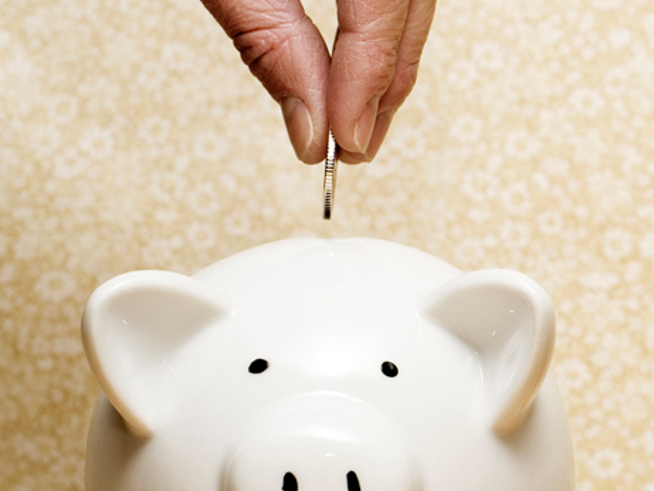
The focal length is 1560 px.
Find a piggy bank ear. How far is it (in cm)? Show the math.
Pixel: (501, 335)
Opposite edges: (475, 273), (528, 409)
Size in the image = √((528 - 475)² + (409 - 273)²) = 146 px
Actual size ≈ 3.1 cm
Depth = focal length · actual size / size in the image = 1560 · 3.1 / 146 = 33.1 cm
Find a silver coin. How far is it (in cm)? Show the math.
Pixel: (329, 179)
Opposite edges: (327, 219), (332, 131)
Size in the image = √((332 - 327)² + (219 - 131)²) = 88 px
Actual size ≈ 2.1 cm
Depth = focal length · actual size / size in the image = 1560 · 2.1 / 88 = 37.2 cm
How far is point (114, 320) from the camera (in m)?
0.33
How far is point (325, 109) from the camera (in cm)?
36.6
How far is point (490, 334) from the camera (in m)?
0.34
